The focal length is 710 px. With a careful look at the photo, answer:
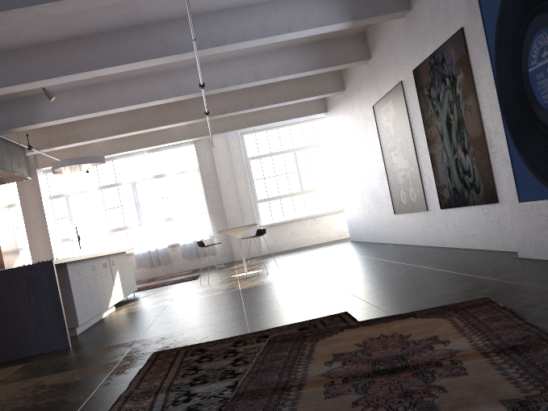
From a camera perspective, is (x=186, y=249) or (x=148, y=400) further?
(x=186, y=249)

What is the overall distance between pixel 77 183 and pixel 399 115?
12133 millimetres

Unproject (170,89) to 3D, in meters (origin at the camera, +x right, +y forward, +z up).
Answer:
(-1.88, 12.98, 2.10)

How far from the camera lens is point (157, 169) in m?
21.5

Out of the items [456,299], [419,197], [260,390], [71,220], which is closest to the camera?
[260,390]

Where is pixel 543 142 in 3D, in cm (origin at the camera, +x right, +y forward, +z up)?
(243, 653, 57)

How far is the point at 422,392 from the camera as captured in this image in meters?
3.06

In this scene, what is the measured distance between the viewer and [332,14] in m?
10.2

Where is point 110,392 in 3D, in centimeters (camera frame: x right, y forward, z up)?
(-107, 463, -122)

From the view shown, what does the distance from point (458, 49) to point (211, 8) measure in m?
3.43

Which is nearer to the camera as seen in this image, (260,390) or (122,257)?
(260,390)

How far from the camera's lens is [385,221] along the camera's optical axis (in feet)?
48.0

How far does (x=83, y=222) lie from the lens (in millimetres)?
21139

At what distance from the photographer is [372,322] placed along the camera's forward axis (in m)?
5.20

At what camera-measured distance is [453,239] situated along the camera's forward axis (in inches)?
411

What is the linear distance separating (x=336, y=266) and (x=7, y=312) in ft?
17.7

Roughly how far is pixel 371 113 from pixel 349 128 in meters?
2.53

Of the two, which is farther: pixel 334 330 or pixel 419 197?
pixel 419 197

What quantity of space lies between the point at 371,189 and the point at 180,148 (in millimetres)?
7915

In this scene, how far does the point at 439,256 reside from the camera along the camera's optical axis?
9577mm

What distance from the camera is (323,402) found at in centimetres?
322

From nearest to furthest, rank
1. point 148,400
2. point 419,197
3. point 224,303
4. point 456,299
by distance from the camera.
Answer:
point 148,400, point 456,299, point 224,303, point 419,197

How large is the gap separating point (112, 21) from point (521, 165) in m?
5.67
